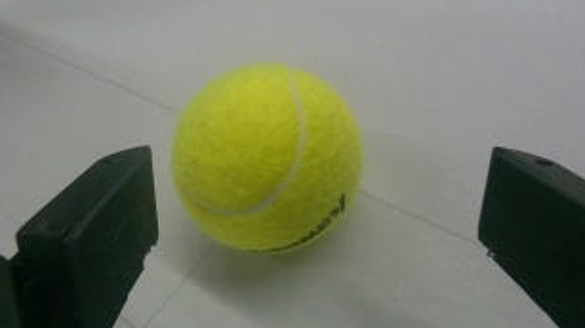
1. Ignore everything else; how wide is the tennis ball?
Roughly 6.2 cm.
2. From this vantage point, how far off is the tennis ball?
Roughly 12.2 cm.
